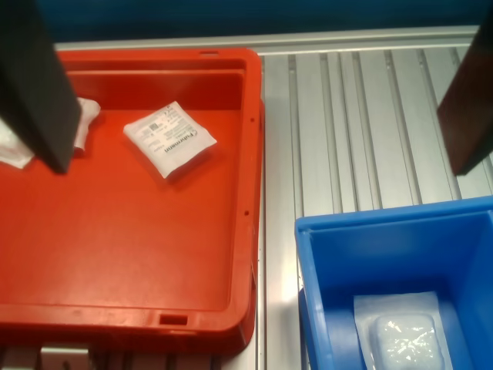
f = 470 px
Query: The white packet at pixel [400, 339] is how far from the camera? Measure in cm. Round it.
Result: Close to 38 cm.
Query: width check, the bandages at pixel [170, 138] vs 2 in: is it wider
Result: Yep.
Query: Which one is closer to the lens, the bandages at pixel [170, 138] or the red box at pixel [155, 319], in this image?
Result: I'd say the red box.
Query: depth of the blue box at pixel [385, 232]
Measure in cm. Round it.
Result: Estimated at 35 cm.
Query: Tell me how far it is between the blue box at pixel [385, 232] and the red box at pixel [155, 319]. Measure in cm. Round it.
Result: Somewhere around 19 cm.
